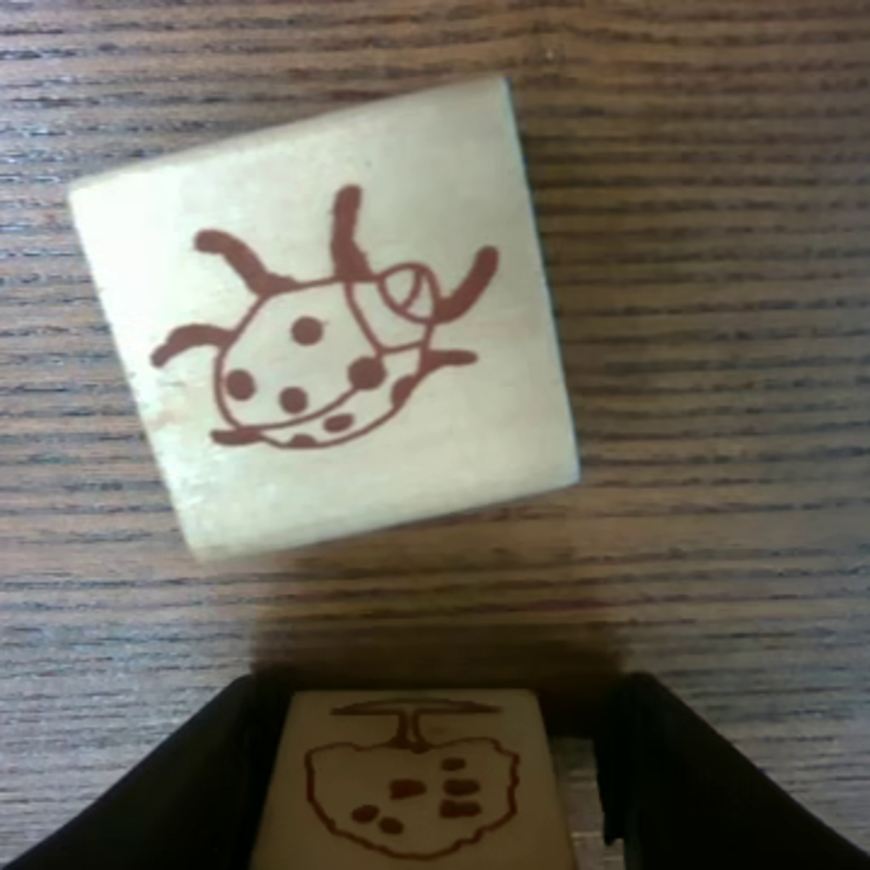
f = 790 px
Does the pale wooden cube at (312,252) lie closer than 100 mm to the tips of the claw? (Y/N)
Y
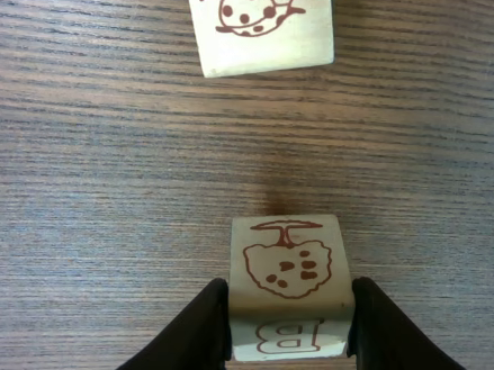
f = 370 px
Does the pale wooden cube at (261,5) lie closer than 140 mm to the tips of the claw? (Y/N)
Y
